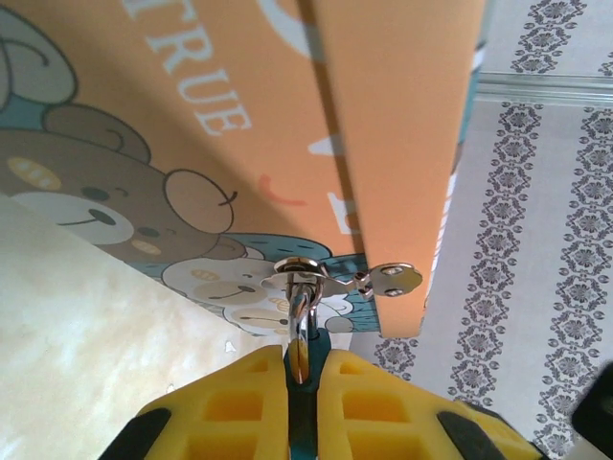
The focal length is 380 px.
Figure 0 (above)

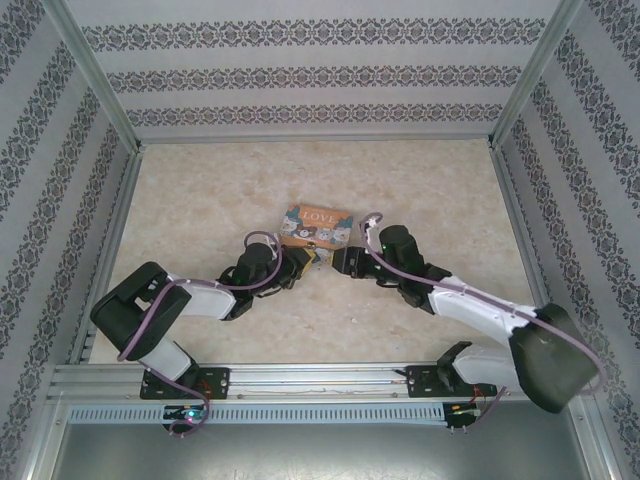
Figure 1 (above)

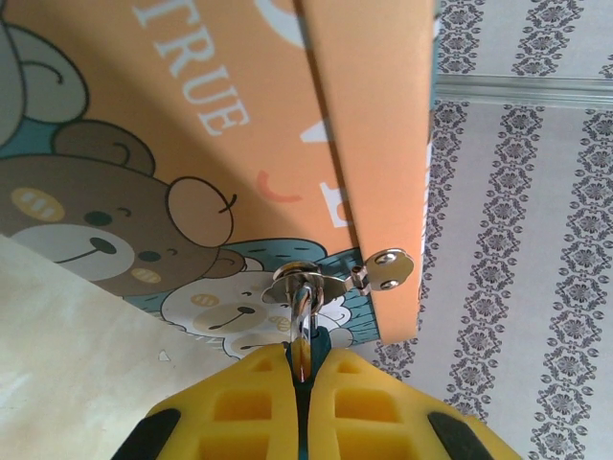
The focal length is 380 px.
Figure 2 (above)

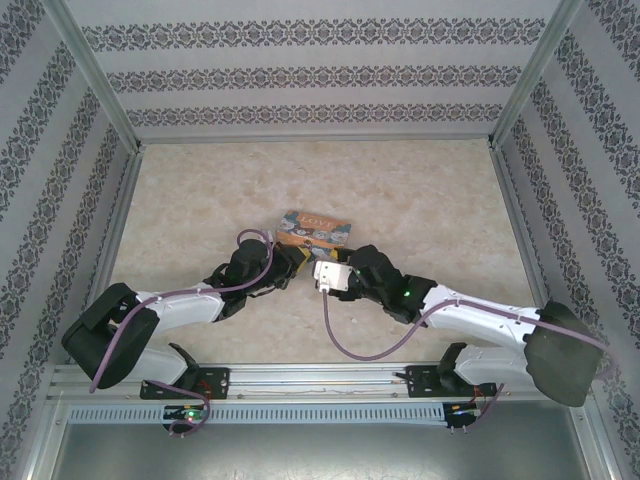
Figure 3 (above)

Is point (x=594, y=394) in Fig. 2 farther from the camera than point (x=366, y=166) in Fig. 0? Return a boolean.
true

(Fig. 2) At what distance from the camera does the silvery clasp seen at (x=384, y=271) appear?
0.090m

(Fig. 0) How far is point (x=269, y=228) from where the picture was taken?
0.076m

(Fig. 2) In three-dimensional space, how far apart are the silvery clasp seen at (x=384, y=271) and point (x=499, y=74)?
0.779m

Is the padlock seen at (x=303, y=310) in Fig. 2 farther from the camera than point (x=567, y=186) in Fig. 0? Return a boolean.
false

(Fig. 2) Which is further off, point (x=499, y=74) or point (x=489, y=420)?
point (x=499, y=74)

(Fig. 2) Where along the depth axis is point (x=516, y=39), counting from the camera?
0.623m

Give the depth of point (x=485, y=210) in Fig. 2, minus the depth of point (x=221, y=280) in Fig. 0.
0.589m

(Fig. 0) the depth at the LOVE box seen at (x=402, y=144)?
0.051m

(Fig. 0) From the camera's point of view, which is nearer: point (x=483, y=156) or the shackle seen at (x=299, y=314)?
the shackle seen at (x=299, y=314)

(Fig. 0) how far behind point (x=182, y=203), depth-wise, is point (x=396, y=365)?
0.597m

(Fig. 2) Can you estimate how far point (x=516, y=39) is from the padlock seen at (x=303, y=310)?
0.734m

